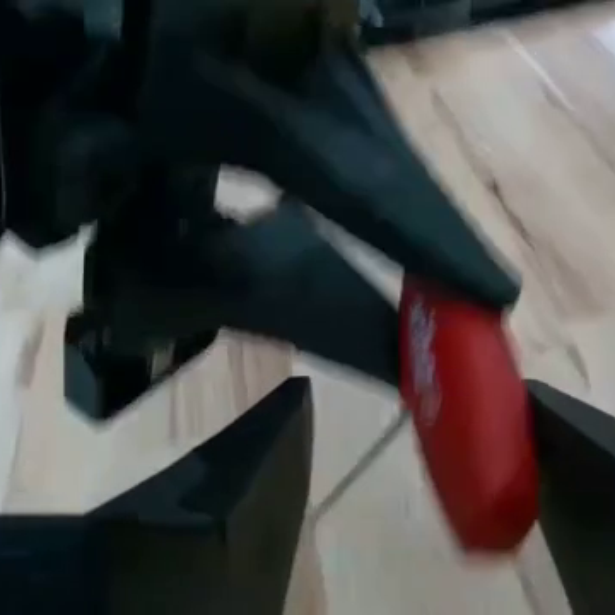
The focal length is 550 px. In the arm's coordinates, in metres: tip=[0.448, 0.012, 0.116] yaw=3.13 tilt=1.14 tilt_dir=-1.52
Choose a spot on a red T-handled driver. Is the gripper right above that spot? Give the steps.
Red T-handled driver: pixel (465, 393)
Going straight down, the gripper lands at: (418, 404)
Offset right in the image ≈ 0.008 m
Offset up in the image ≈ -0.010 m
Image right, in the arm's axes = (cos(yaw), sin(yaw)) = (cos(3.13), sin(3.13)) = (-1.000, 0.012)
Image up, in the arm's axes = (-sin(yaw), cos(yaw)) = (-0.012, -1.000)
Move = offset right · image right + offset up · image up = 0.008 · (-1.000, 0.012) + (-0.010) · (-0.012, -1.000) = (-0.008, 0.010) m
Target = tip + move = (0.448, 0.012) + (-0.008, 0.010) = (0.440, 0.022) m
Length of the move = √((-0.008)² + 0.010²) = 0.013 m
Lined up (within 0.02 m)? 0.013 < 0.02, so yes
